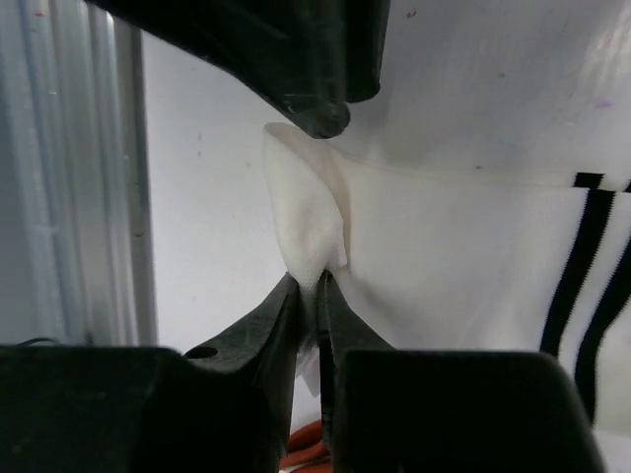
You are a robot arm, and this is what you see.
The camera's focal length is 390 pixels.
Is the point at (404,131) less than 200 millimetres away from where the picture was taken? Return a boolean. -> True
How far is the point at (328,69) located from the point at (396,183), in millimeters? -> Approximately 75 millimetres
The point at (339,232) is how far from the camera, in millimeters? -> Approximately 150 millimetres
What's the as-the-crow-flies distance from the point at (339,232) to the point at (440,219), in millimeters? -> Approximately 38 millimetres
